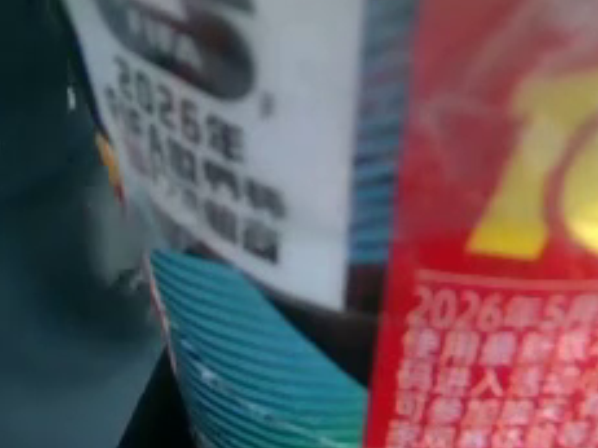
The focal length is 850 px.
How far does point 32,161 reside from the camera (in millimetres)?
397

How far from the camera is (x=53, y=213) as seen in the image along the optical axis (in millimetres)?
406

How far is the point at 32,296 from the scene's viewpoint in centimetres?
36.4

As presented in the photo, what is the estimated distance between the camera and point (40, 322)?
0.353 meters

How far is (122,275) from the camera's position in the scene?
0.387 m

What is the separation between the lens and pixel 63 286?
0.372 metres

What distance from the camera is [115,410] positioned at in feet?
1.075

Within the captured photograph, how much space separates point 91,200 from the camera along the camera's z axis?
0.421 metres

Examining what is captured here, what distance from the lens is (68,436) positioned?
0.313m
